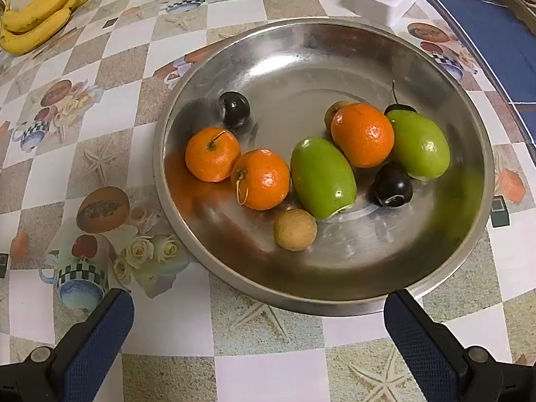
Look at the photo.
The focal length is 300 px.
Input: Does the small brown fruit located at (294,226) fit in 10 millimetres of space side to side?
Output: no
Input: What's the camera's distance to the bigger orange located at (364,135)? Measure in millimeters.
Output: 158
Input: Is the small brown fruit located at (294,226) or is the metal bowl the farther one from the camera?
Output: metal bowl
